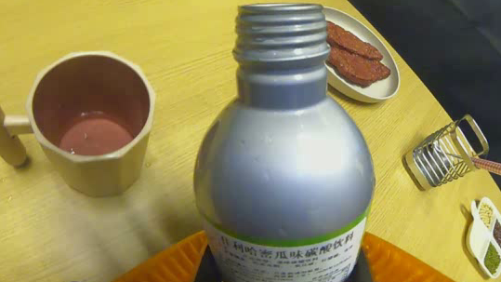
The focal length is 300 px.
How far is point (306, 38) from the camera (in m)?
0.080
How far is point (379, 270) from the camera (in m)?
0.101
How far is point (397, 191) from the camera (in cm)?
38.7
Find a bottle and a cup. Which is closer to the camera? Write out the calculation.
Bottle: pixel (283, 164), depth ≈ 7.9 cm
Cup: pixel (89, 103), depth ≈ 22.2 cm
Compare the depths: 7.9 < 22.2
Closer to the camera: bottle
